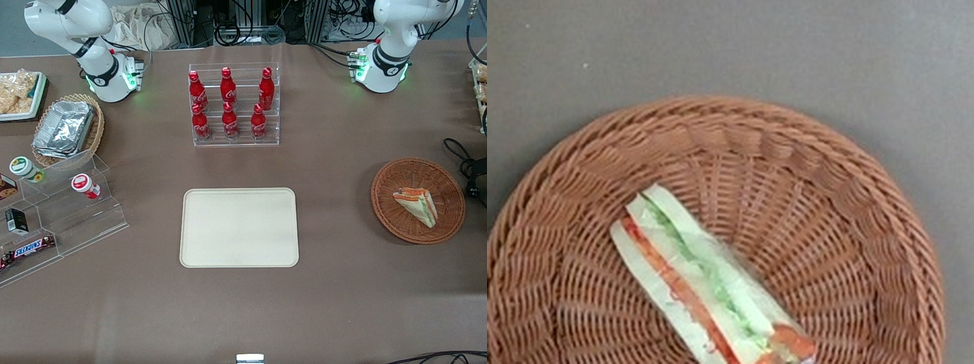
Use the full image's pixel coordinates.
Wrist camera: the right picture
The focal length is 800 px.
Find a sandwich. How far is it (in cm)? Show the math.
Location: (707, 289)
Endpoints: (672, 326), (741, 264)
Apparent size = sqrt((741 - 672)^2 + (326 - 264)^2) = 93 px
Actual size: about 5.5 cm
Distance = focal length * actual size / apparent size = 800 * 5.5 / 93 = 47.3 cm
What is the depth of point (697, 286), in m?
0.465
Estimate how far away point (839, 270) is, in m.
0.536
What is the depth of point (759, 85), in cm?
51.6
